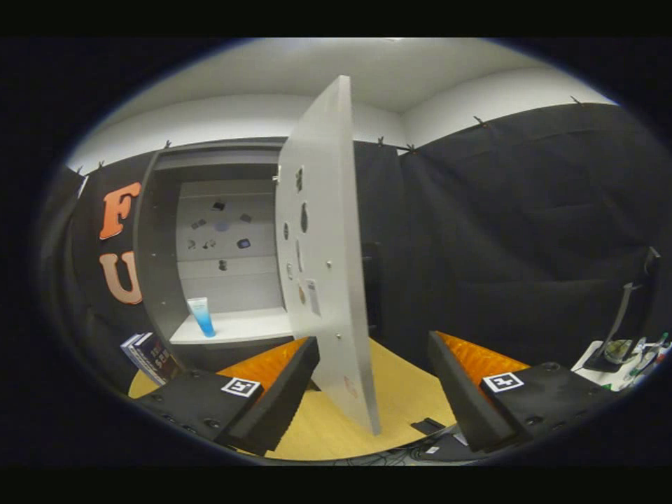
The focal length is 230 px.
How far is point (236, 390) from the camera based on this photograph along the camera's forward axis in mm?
76

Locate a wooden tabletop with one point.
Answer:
[401, 399]

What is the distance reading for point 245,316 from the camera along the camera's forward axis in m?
0.719

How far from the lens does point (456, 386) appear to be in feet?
0.276

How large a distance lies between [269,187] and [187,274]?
481mm

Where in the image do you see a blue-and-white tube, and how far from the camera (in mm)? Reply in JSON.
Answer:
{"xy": [201, 316], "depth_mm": 500}

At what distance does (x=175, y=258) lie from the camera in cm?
65.9

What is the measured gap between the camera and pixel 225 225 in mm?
768

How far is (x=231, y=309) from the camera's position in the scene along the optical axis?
2.493 ft

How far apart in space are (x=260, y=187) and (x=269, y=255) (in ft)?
0.987

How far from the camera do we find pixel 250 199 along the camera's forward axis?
0.812m

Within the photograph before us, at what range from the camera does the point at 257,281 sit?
2.646ft

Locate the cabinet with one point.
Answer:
(156,231)

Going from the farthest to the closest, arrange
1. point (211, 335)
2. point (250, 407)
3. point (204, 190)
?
point (204, 190), point (211, 335), point (250, 407)

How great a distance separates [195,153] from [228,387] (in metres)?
0.783

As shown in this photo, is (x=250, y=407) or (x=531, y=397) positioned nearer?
(x=531, y=397)

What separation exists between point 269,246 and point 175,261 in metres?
0.365

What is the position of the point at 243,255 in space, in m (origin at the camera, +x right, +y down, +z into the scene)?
(-0.340, 0.013, 0.791)

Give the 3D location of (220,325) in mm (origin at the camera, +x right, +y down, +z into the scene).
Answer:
(-369, 251, 620)

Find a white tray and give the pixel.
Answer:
(610, 379)

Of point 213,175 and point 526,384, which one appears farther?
point 213,175
